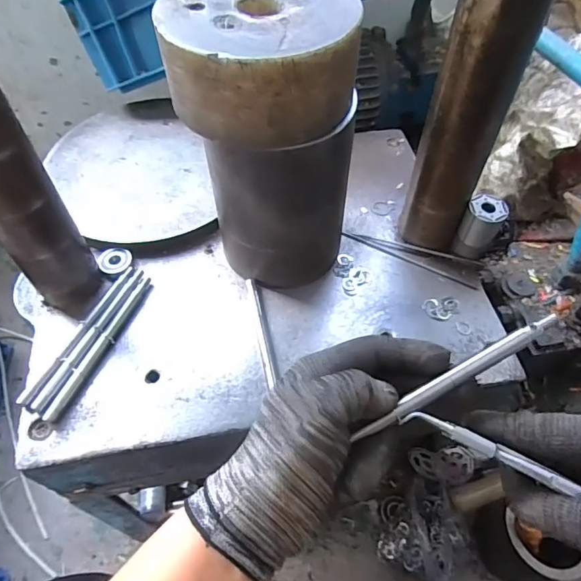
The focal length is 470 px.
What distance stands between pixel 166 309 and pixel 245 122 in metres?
0.234

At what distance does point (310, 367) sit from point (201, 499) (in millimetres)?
96

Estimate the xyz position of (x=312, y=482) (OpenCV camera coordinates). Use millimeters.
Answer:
(11, 100, 249)

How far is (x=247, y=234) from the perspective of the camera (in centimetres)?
43.7

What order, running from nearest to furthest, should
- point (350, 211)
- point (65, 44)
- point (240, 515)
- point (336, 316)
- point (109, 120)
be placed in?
1. point (240, 515)
2. point (336, 316)
3. point (350, 211)
4. point (109, 120)
5. point (65, 44)

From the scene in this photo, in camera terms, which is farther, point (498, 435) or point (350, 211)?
point (350, 211)

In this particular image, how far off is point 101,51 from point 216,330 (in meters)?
0.398

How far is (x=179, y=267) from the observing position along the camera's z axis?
0.513 m

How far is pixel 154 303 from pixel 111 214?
0.128 metres

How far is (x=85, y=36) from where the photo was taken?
0.577 m

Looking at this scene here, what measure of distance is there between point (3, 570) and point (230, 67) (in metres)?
0.812

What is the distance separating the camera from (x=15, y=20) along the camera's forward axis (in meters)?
0.789

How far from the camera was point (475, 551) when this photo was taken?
72.3 cm

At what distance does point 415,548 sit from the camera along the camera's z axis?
2.293ft

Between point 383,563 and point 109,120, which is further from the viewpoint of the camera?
point 383,563

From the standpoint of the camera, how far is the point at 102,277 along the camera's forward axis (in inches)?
19.51

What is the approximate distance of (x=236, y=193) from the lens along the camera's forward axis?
0.398m

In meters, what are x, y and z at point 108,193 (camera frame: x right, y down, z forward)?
(-0.217, -0.116, 0.553)

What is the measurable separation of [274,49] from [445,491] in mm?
656

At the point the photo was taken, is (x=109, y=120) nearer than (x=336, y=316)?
No

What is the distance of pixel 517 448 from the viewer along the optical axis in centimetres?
28.1

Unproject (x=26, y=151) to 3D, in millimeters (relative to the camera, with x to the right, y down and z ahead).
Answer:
(-211, -111, 369)

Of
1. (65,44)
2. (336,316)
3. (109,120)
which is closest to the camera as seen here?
(336,316)
